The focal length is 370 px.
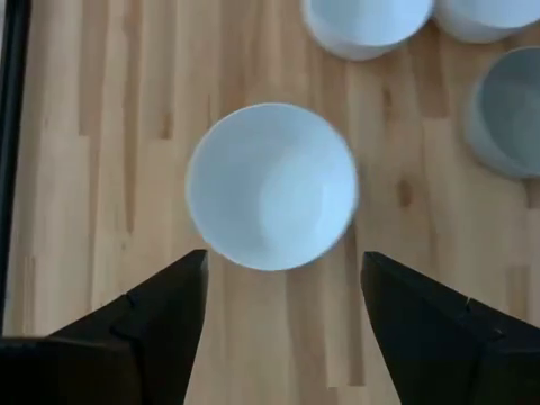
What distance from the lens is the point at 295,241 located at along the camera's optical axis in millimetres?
377

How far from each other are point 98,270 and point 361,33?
0.451 metres

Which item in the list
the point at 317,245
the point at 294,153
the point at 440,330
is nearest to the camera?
the point at 440,330

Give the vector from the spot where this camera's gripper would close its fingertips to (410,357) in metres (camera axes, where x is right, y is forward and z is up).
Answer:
(0.024, -0.029, -0.014)

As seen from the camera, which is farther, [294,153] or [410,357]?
[294,153]

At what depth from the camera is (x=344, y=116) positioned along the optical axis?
47.9 cm

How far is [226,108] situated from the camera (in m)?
0.467

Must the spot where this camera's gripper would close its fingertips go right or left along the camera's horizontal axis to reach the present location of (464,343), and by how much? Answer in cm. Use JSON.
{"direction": "right", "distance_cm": 2.6}

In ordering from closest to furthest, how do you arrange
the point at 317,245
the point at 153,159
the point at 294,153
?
the point at 317,245, the point at 294,153, the point at 153,159

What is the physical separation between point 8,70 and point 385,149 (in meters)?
0.486

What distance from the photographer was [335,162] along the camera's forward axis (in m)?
0.369

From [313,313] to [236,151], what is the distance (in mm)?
210

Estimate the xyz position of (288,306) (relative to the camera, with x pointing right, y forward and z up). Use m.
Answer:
(0.022, 0.431, -0.123)

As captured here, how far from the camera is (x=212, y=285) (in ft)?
1.404

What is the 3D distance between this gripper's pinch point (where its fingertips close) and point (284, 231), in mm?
283

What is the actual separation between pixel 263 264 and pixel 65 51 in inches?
15.18

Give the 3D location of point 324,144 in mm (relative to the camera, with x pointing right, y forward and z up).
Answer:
(54, 367, 58)

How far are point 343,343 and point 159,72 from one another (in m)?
0.409

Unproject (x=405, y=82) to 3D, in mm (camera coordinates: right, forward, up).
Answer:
(182, 494, 161)

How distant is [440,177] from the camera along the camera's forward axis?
47.4cm

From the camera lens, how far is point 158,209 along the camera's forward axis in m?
0.438

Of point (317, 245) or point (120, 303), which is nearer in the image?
point (120, 303)

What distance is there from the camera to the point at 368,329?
0.434 m

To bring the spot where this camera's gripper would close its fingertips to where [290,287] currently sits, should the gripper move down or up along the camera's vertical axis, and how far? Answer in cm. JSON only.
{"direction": "down", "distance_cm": 8.1}

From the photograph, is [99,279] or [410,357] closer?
[410,357]

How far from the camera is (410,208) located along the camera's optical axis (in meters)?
0.464

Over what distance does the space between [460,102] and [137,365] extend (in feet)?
1.776
